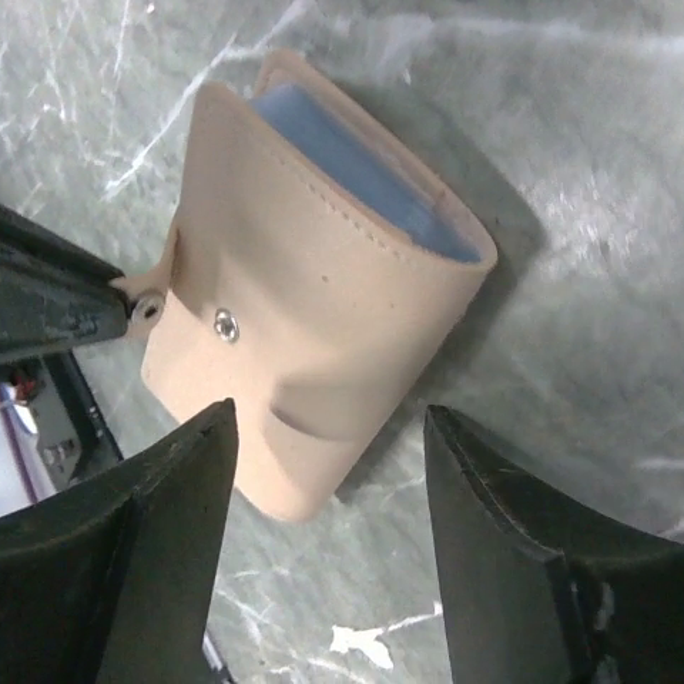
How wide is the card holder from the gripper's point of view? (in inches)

2.7 inches

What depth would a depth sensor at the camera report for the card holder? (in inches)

4.9 inches

